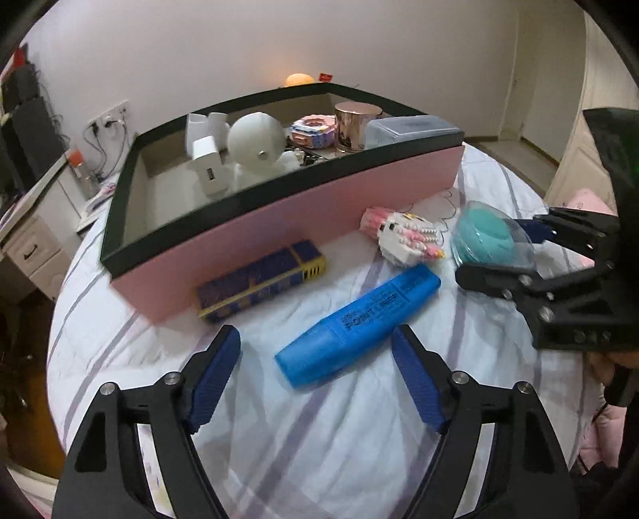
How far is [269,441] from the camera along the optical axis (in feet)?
0.29

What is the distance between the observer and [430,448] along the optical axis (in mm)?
81

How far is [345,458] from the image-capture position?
0.08m

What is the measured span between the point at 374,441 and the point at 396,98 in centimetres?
186.1

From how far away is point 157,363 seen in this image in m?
0.11

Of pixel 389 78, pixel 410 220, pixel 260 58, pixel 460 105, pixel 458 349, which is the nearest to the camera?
pixel 458 349

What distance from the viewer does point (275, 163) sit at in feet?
0.58

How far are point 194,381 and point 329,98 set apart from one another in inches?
14.77

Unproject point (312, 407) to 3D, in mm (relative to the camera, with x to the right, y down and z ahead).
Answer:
(0, 66, 100)

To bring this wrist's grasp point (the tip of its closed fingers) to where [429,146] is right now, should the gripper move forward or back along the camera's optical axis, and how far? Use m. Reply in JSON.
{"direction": "forward", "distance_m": 0.024}

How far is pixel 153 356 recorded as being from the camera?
114mm

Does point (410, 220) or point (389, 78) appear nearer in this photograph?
point (410, 220)

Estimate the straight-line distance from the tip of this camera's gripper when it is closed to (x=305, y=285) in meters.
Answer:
0.03

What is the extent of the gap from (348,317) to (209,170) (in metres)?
0.17

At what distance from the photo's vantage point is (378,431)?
90mm

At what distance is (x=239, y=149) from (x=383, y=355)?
6.14 inches

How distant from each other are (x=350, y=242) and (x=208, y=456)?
0.506ft

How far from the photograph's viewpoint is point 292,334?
12.5cm

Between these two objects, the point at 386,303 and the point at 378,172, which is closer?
the point at 386,303

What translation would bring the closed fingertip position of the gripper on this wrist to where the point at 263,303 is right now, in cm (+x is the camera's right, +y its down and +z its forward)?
(-2.8, -1.1, 0.7)

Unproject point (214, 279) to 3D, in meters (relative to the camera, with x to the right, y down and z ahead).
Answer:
(-0.057, 0.010, 0.134)

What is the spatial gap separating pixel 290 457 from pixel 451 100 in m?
2.39

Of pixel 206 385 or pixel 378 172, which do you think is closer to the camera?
pixel 206 385

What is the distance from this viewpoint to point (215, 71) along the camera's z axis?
2.767 feet

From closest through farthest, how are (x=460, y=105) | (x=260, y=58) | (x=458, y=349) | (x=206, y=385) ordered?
1. (x=206, y=385)
2. (x=458, y=349)
3. (x=260, y=58)
4. (x=460, y=105)

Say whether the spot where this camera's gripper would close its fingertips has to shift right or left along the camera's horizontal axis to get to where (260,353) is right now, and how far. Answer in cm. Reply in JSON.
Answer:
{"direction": "left", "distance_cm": 2.7}

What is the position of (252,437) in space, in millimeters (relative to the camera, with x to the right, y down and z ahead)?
(-28, 80, 90)
